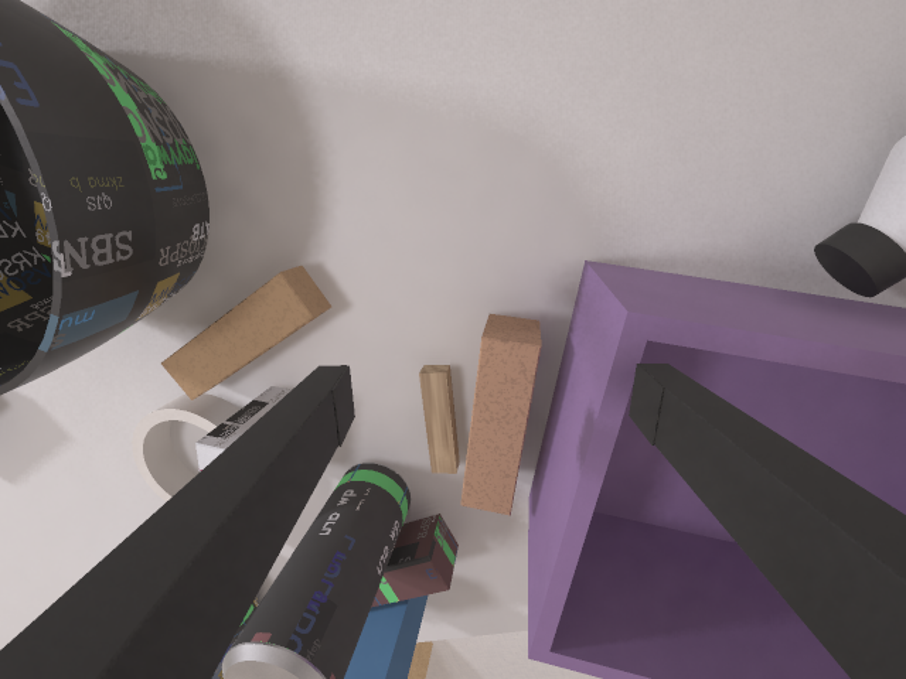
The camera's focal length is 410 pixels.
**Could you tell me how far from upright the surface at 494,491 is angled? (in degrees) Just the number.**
90

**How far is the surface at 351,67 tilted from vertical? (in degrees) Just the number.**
90

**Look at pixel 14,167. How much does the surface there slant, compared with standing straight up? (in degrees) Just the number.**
90

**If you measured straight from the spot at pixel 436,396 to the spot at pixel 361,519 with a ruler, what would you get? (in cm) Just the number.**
8.4

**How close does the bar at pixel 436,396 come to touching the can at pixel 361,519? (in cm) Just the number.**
2.7

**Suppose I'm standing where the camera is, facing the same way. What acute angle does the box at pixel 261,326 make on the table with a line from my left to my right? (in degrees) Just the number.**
33

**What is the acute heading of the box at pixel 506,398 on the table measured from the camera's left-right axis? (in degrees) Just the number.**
85

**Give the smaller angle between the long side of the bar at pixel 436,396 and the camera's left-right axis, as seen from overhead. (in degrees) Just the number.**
85

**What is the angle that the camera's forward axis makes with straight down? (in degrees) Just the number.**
22

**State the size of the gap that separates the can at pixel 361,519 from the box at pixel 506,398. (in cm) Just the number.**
5.0

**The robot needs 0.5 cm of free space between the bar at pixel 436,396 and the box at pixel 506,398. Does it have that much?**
Yes

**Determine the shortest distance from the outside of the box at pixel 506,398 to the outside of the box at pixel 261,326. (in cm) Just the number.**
9.9

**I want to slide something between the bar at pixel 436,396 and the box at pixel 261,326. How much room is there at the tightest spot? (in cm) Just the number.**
6.8

